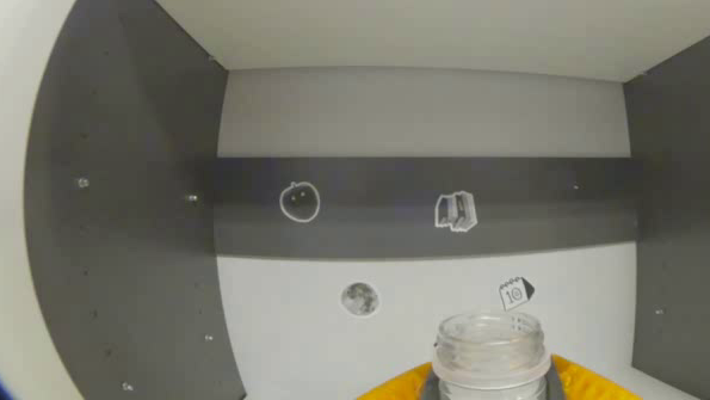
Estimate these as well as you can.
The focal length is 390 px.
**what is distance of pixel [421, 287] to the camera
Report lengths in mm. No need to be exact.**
392

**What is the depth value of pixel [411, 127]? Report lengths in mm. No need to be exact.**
399

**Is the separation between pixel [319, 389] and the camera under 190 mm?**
no

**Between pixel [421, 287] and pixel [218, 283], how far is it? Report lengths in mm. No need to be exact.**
229

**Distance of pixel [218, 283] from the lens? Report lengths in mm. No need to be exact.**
411

